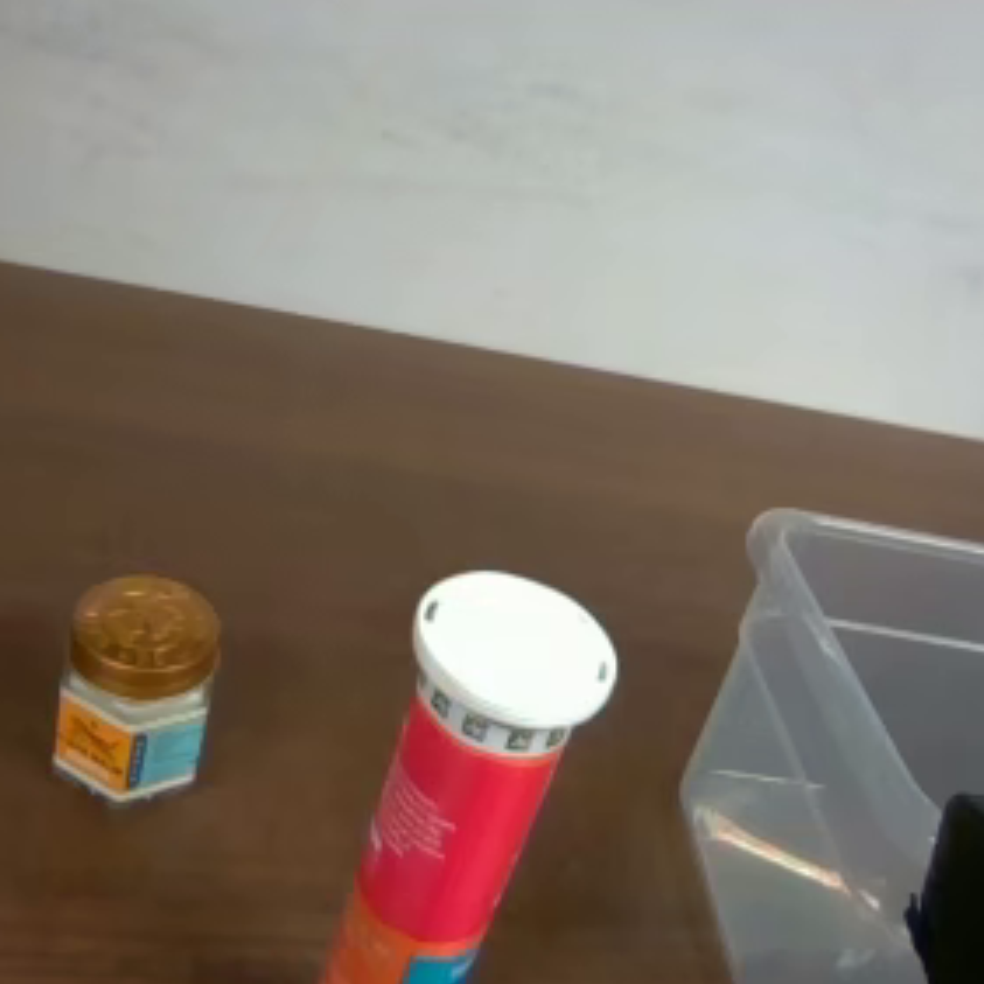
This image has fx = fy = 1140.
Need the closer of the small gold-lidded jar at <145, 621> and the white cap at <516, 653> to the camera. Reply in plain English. Looks like the white cap.
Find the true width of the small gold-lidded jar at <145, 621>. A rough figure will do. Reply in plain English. Approximately 4 cm.
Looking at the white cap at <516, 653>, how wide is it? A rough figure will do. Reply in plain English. My estimate is 3 cm.
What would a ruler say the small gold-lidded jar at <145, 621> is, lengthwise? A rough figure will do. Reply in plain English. Maybe 6 cm.
